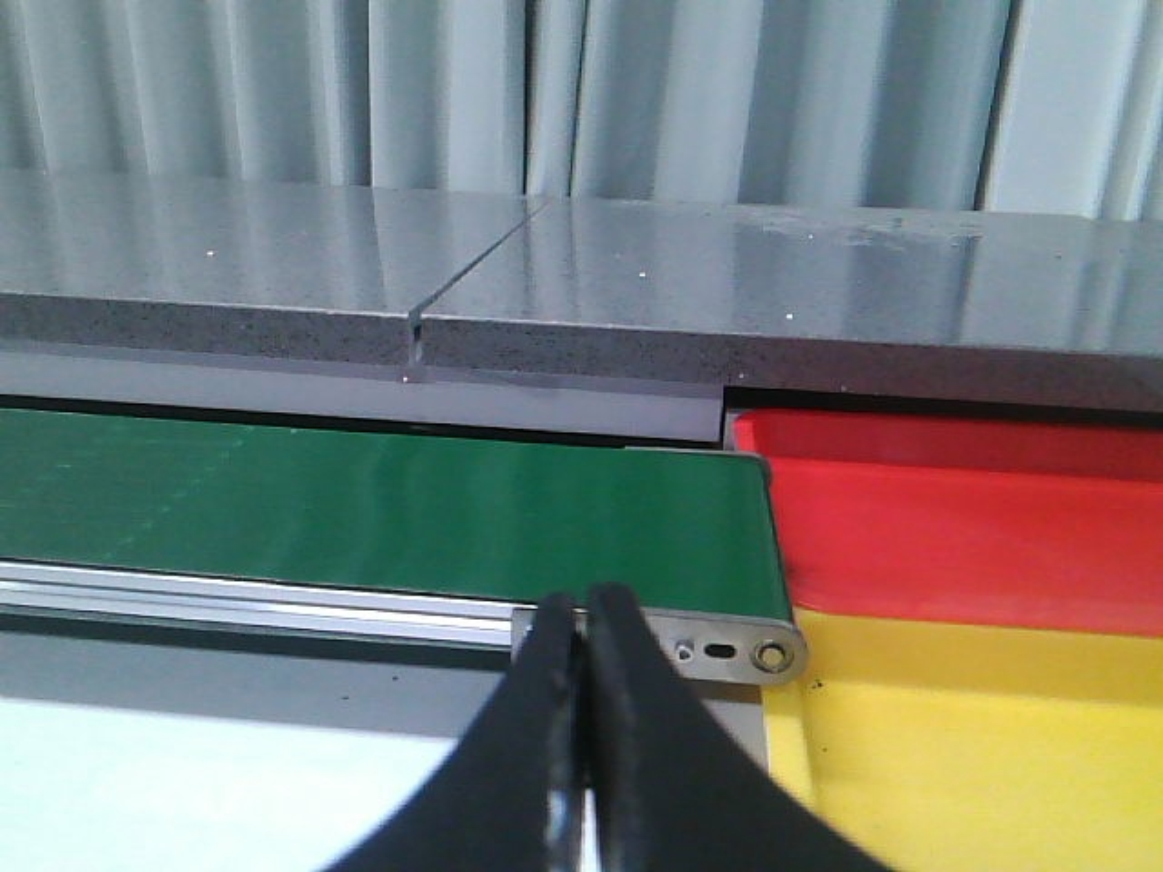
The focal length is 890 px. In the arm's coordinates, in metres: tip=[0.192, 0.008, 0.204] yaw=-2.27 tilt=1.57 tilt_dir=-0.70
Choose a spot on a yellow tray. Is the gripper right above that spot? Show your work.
Yellow tray: at (984, 745)
Where the gripper would land: below the picture
Gap right in the picture ≈ 0.160 m
Gap up in the picture ≈ 0.205 m
Picture right, in the arm's axes = (cos(yaw), sin(yaw)) = (cos(-2.27), sin(-2.27)) = (-0.644, -0.765)
Picture up, in the arm's axes = (-sin(yaw), cos(yaw)) = (0.765, -0.644)
Move = gap right × picture right + gap up × picture up = 0.160 × (-0.644, -0.765) + 0.205 × (0.765, -0.644) = (0.054, -0.254) m
Goal = tip + move = (0.192, 0.008) + (0.054, -0.254) = (0.246, -0.246) m
Distance to move = √(0.054² + (-0.254)²) = 0.260 m
Lined up (within 0.02 m)? 0.260 ≥ 0.02, so no
